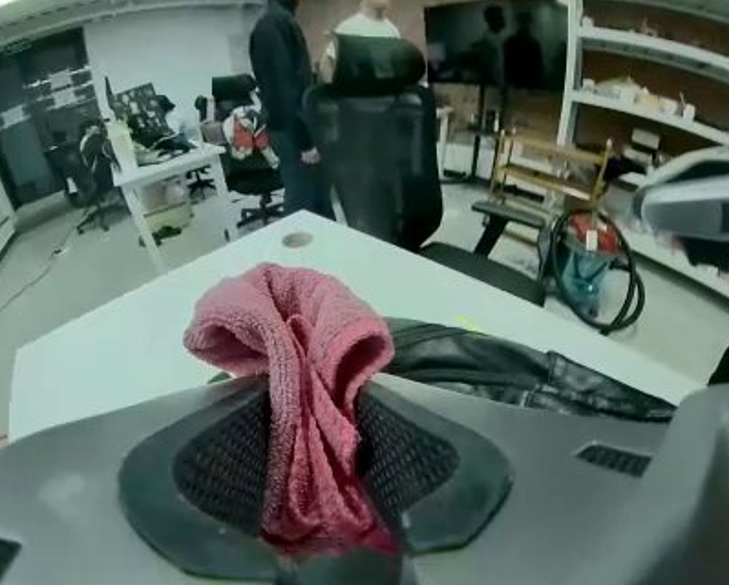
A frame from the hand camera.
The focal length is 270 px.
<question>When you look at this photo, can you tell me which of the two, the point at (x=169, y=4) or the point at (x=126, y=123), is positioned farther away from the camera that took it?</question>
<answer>It's the point at (x=169, y=4).</answer>
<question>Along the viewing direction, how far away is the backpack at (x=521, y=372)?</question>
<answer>The depth is 8.6 in.</answer>
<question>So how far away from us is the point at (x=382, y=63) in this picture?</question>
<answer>The point at (x=382, y=63) sits about 22.9 in away.</answer>
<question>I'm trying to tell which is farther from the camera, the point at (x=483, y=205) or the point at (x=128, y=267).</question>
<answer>the point at (x=128, y=267)</answer>
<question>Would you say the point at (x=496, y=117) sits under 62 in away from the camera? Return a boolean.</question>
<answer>false</answer>
